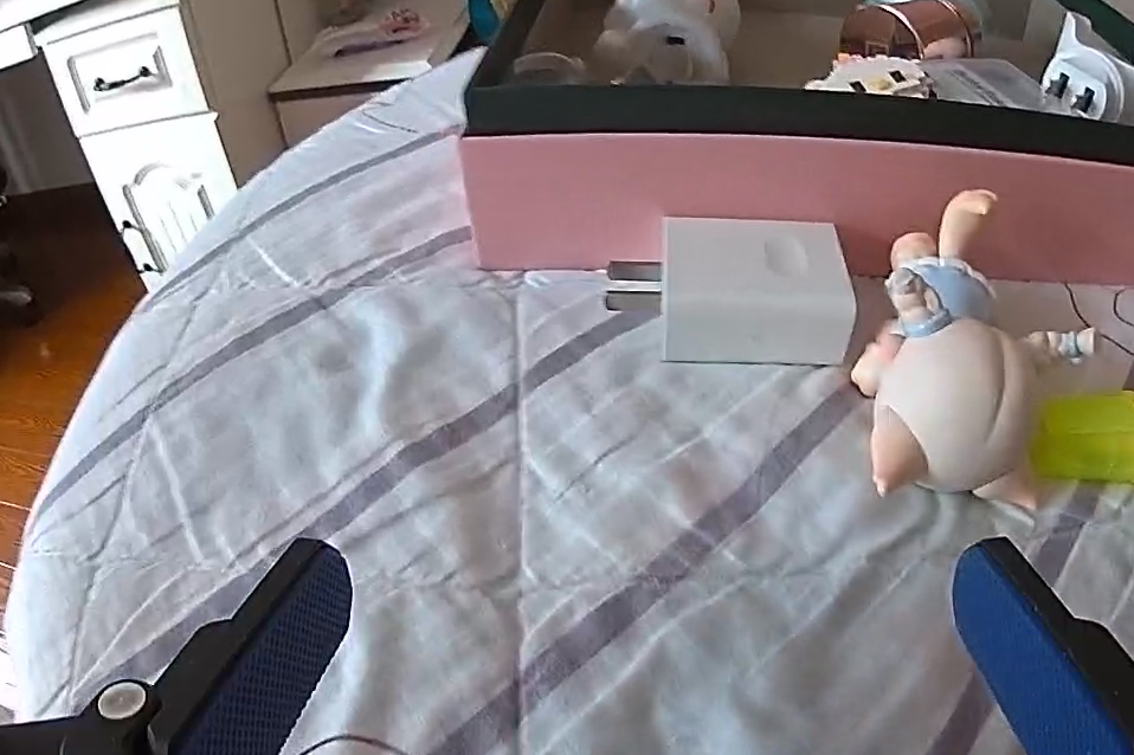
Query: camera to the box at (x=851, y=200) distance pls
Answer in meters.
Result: 0.201
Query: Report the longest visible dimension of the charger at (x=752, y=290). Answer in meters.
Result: 0.070
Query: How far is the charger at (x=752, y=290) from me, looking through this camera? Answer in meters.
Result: 0.183
